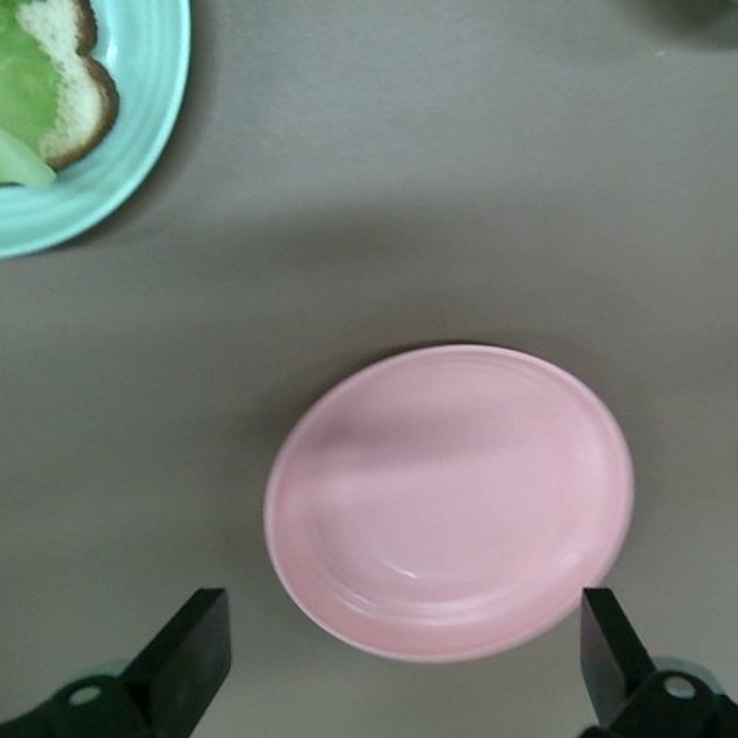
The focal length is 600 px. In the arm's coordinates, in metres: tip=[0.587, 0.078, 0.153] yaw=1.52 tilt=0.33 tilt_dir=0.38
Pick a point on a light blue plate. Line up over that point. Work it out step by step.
Light blue plate: at (143, 34)
Where the gripper would land: (380, 386)
Error right in the image ≈ -0.086 m
Error up in the image ≈ 0.159 m
Image right, in the arm's axes = (cos(yaw), sin(yaw)) = (cos(1.52), sin(1.52)) = (0.051, 0.999)
Image up, in the arm's axes = (-sin(yaw), cos(yaw)) = (-0.999, 0.051)
Move = error right · image right + error up · image up = -0.086 · (0.051, 0.999) + 0.159 · (-0.999, 0.051) = (-0.163, -0.078) m
New position = tip + move = (0.587, 0.078) + (-0.163, -0.078) = (0.424, 0.000) m
Distance to move = √((-0.163)² + (-0.078)²) = 0.181 m
Lined up to begin with (within 0.02 m)? 0.181 ≥ 0.02, so no
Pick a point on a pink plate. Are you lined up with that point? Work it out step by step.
Pink plate: at (448, 498)
Where the gripper would land: (380, 386)
Error right in the image ≈ 0.034 m
Error up in the image ≈ -0.075 m
Image right, in the arm's axes = (cos(yaw), sin(yaw)) = (cos(1.52), sin(1.52)) = (0.051, 0.999)
Image up, in the arm's axes = (-sin(yaw), cos(yaw)) = (-0.999, 0.051)
Move = error right · image right + error up · image up = 0.034 · (0.051, 0.999) + (-0.075) · (-0.999, 0.051) = (0.077, 0.030) m
New position = tip + move = (0.587, 0.078) + (0.077, 0.030) = (0.664, 0.108) m
Distance to move = √(0.077² + 0.030²) = 0.083 m
Lined up (within 0.02 m)? 0.083 ≥ 0.02, so no
